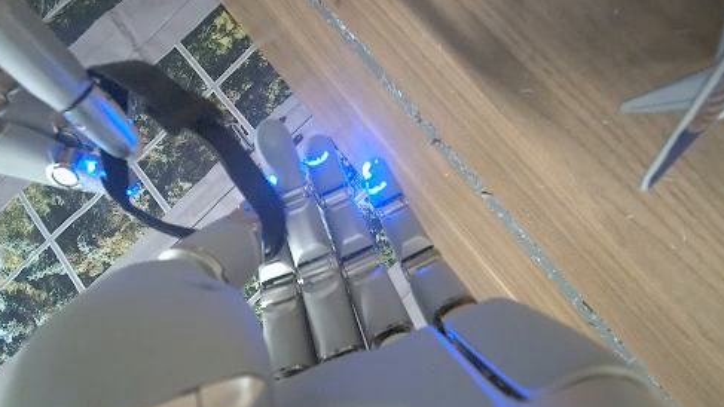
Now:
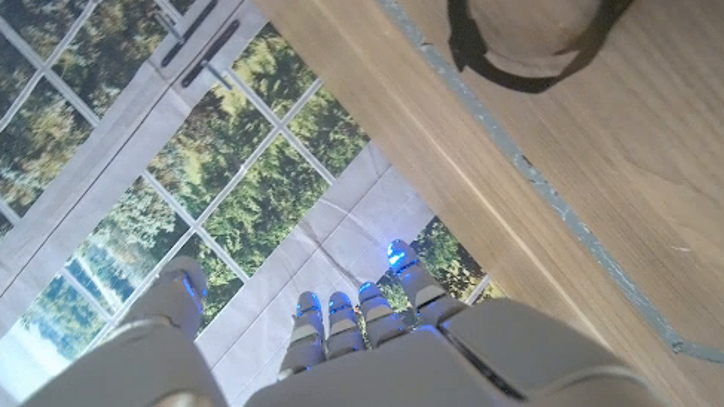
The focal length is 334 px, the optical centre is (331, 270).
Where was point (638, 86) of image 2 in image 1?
[713, 280]
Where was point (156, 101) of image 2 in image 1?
[222, 196]
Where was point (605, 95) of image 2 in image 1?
[676, 277]
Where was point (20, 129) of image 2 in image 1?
[101, 211]
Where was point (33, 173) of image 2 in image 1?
[105, 248]
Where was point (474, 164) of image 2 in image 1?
[527, 292]
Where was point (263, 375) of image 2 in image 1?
out of view
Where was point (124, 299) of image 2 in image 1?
hidden
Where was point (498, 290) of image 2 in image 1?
out of view
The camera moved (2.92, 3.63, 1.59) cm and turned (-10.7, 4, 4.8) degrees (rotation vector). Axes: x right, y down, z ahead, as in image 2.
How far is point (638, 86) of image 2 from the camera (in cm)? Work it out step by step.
In image 1: (713, 280)
Lens distortion: small, but non-square pixels can throw off triangulation
Estimated depth ≈ 15.3 cm
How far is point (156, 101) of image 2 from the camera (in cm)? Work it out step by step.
In image 1: (222, 196)
Lens distortion: small, but non-square pixels can throw off triangulation
Estimated depth ≈ 51.4 cm
